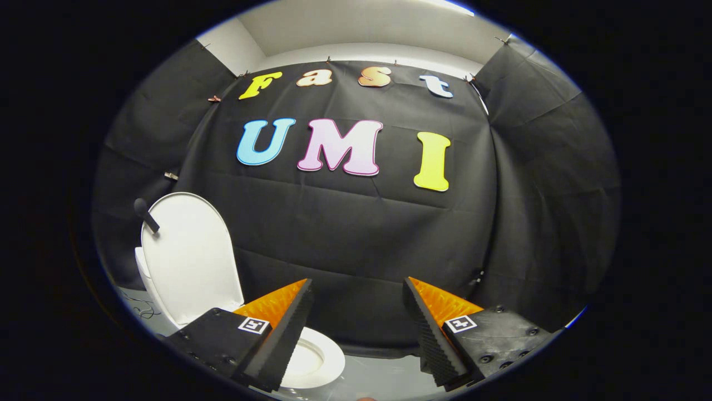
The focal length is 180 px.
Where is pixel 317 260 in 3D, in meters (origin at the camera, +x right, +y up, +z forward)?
(-0.170, -0.243, 0.694)

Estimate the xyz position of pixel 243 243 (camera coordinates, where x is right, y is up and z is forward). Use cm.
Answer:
(-55.2, -19.2, 72.6)

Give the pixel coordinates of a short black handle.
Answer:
(146, 214)

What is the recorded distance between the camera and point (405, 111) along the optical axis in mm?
768

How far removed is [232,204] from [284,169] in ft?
1.16

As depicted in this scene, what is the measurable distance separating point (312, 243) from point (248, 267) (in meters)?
0.37

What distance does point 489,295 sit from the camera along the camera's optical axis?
0.53 metres

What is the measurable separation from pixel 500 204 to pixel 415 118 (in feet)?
1.96

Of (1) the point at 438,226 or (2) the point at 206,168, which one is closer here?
(1) the point at 438,226

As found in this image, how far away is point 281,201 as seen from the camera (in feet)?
2.45

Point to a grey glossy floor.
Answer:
(384,381)

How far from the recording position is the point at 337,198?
0.73m

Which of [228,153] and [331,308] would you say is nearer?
[331,308]

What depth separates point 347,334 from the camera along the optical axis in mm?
632

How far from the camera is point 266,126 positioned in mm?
818

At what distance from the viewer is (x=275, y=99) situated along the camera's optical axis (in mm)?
850

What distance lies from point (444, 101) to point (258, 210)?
44.83 inches

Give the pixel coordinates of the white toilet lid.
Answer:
[186,259]

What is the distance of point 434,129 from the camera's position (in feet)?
2.41
